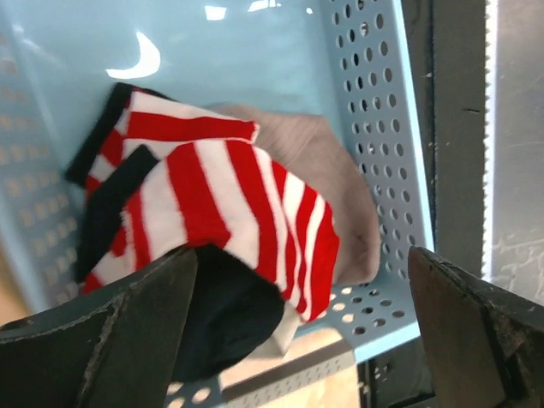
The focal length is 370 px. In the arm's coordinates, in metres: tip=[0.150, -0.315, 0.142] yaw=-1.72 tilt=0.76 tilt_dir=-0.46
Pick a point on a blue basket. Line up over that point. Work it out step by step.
Blue basket: pixel (305, 54)
Where the gripper would land: (280, 229)
Offset right in the image: about 0.039 m
Offset up in the image: about 0.107 m
Image right, in the arm's axes = (cos(yaw), sin(yaw)) = (cos(-1.72), sin(-1.72)) = (-0.149, -0.989)
Image up, in the arm's axes = (-sin(yaw), cos(yaw)) = (0.989, -0.149)
Move = offset right * image right + offset up * image up = 0.039 * (-0.149, -0.989) + 0.107 * (0.989, -0.149) = (0.100, -0.055) m
New position = tip + move = (0.150, -0.315) + (0.100, -0.055) = (0.250, -0.370) m
Length of the move = sqrt(0.100^2 + (-0.055)^2) = 0.114 m
Lined up before the move (within 0.02 m)? 0.114 >= 0.02, so no
